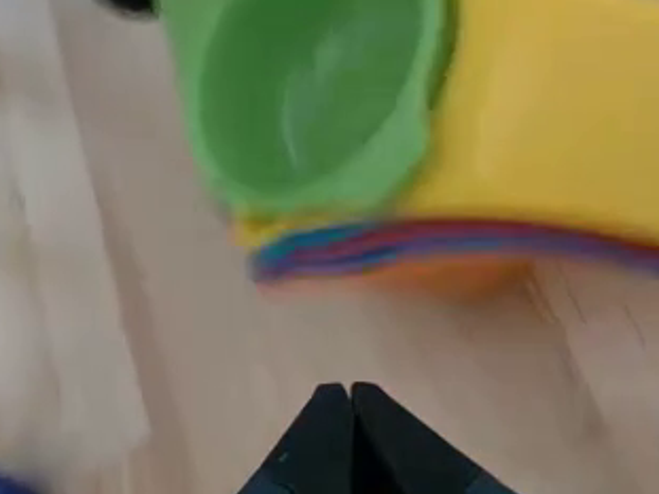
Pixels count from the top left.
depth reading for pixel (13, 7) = 36 cm
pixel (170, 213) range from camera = 25 cm
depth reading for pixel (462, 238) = 12 cm
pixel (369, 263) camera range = 14 cm
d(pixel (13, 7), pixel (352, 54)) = 29 cm
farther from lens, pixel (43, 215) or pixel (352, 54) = pixel (43, 215)
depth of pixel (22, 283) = 30 cm
